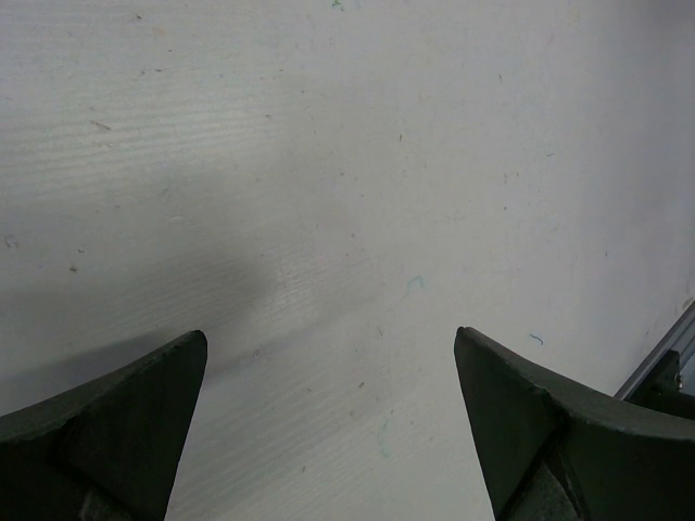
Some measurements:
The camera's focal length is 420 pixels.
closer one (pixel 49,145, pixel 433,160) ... pixel 49,145
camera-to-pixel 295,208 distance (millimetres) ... 191
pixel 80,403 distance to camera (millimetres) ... 84
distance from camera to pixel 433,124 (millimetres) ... 240
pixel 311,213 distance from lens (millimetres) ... 196
